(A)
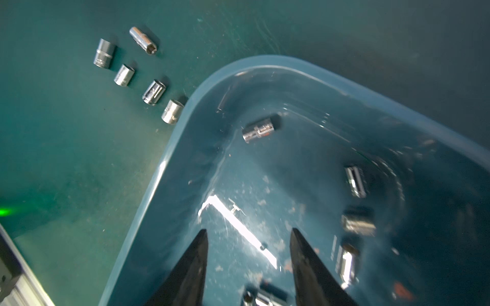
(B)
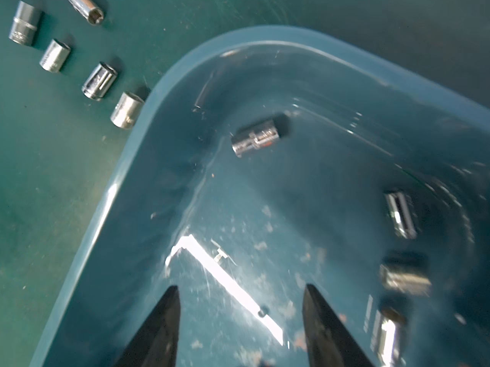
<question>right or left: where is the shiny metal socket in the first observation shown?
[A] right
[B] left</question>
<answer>[B]</answer>
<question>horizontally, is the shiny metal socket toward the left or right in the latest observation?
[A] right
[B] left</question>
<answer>[B]</answer>
